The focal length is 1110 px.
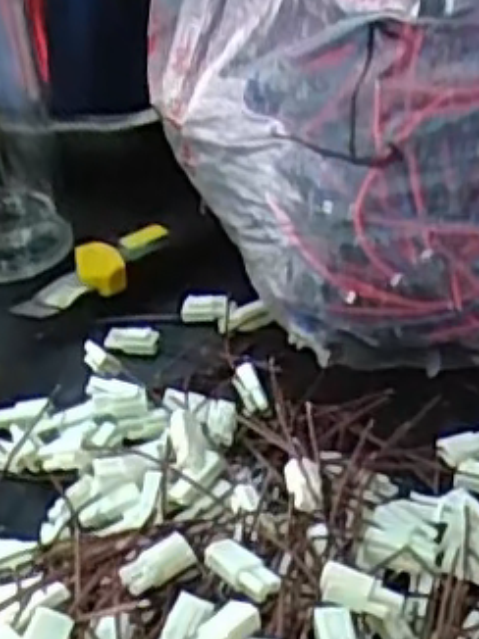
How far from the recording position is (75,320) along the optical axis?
20.86 inches

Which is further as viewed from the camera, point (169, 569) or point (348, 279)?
point (348, 279)

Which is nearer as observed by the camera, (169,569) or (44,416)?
(169,569)

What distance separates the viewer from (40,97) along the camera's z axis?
1.939 feet

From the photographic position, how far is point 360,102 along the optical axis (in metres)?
0.449

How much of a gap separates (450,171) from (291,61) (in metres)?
0.082

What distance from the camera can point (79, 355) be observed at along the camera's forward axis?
508mm

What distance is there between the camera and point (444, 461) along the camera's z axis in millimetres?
426

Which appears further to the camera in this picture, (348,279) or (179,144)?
(179,144)

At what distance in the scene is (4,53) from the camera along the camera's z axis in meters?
0.584

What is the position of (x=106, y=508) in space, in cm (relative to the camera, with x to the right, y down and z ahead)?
(-5.0, 7.2, 41.4)

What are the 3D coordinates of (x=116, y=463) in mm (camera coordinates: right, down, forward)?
(-47, 55, 417)

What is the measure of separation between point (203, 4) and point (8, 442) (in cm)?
21.4

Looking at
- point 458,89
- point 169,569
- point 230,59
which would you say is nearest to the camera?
point 169,569

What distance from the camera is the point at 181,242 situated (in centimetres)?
56.1

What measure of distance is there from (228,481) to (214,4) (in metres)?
0.220

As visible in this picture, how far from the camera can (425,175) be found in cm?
44.4

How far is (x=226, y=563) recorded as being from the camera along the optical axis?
12.66 inches

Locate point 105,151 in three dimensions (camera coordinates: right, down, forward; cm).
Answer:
(-7.4, -9.2, 62.6)

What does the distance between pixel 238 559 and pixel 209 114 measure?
239 millimetres

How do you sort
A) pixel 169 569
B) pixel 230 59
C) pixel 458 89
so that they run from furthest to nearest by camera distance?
1. pixel 230 59
2. pixel 458 89
3. pixel 169 569

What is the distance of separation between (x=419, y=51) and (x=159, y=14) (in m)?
0.169

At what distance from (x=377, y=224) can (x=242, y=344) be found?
0.091 meters
